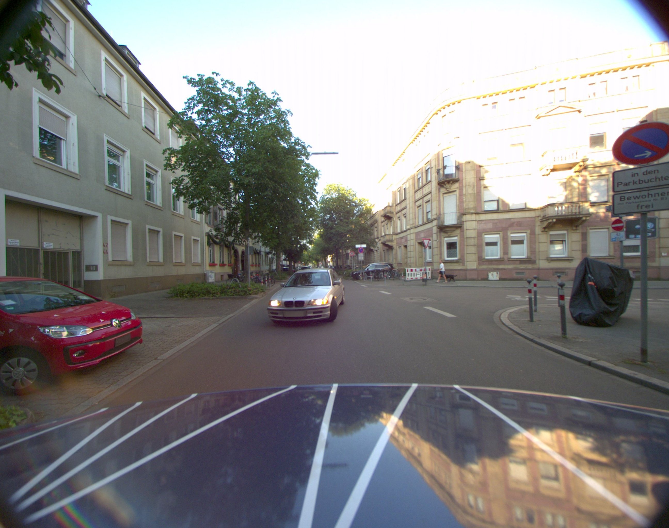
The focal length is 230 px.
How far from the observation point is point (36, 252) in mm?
8466

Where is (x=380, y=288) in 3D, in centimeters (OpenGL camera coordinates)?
(305, -151, -1597)

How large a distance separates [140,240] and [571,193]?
27.0 meters

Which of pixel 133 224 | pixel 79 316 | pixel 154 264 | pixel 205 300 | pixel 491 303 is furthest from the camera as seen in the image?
pixel 154 264

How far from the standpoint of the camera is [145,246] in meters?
13.2

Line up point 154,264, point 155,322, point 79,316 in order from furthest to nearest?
point 154,264 → point 155,322 → point 79,316

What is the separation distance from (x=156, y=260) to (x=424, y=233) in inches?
819

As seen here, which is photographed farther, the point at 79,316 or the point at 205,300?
the point at 205,300

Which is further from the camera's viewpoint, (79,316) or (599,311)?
(599,311)

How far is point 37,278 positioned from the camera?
27.9ft

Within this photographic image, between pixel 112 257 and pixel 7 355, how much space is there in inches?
427

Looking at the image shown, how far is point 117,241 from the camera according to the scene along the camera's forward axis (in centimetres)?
1149

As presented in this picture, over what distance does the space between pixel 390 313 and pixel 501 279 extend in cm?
1415

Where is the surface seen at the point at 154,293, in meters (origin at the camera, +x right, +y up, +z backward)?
(-10.42, -1.56, -13.51)

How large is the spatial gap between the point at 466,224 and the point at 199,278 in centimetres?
2153

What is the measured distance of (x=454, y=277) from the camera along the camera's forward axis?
57.7 feet

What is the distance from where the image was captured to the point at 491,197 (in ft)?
57.4

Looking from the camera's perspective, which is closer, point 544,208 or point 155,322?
point 155,322

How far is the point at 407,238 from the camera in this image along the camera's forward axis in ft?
85.4

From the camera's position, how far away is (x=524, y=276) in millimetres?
16864

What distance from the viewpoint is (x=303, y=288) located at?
7.90m

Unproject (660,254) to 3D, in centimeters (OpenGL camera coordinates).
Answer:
(2033, 75, -1472)

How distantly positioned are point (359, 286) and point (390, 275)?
500 centimetres
